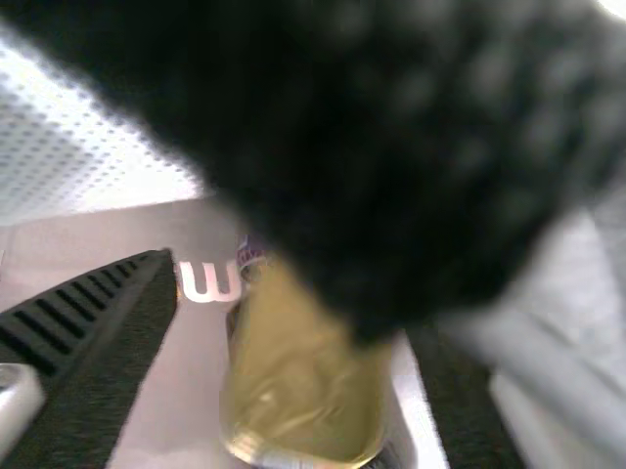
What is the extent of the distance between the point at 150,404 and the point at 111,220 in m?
0.16

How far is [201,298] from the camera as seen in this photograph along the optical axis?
285mm

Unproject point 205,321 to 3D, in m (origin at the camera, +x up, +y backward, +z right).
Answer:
(-0.064, -0.278, -0.078)

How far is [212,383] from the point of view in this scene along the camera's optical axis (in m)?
0.26

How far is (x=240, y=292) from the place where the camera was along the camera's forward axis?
0.28 m

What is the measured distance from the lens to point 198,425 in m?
0.25

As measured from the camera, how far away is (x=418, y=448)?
0.746 feet

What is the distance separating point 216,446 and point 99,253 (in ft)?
0.59

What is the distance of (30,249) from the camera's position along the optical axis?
0.32 meters

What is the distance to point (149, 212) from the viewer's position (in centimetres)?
32.6

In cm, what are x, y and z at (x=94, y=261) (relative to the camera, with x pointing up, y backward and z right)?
(-2.2, -31.1, -17.9)

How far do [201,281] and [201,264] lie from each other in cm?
1.5

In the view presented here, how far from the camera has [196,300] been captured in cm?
28.5

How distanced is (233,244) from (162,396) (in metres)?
0.12

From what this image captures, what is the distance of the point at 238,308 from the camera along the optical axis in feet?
0.91

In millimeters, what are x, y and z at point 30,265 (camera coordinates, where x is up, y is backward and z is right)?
(-26, -316, -235)
